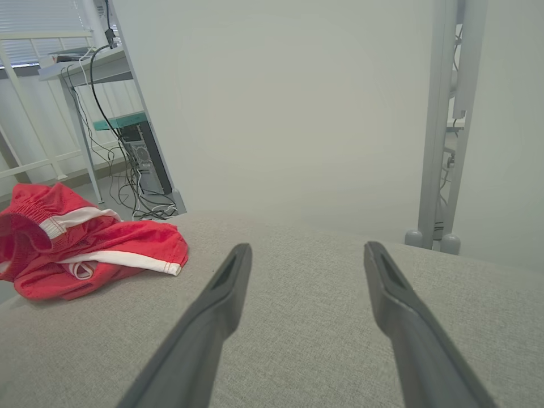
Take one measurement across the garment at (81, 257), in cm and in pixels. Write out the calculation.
Physical size: about 12.7 cm
Opposite edges: (81, 197), (82, 295)
Apparent size = sqrt((82 - 81)^2 + (295 - 197)^2) = 98 px
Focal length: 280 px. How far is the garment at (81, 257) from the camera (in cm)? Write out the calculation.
Distance from the camera = focal length * physical size / apparent size = 280 * 12.7 / 98 = 36.3 cm
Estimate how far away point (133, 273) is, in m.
0.387
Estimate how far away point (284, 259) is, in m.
0.381
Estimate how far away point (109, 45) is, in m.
1.064
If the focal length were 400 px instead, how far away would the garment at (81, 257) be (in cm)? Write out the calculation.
Distance from the camera = focal length * physical size / apparent size = 400 * 12.7 / 98 = 51.8 cm
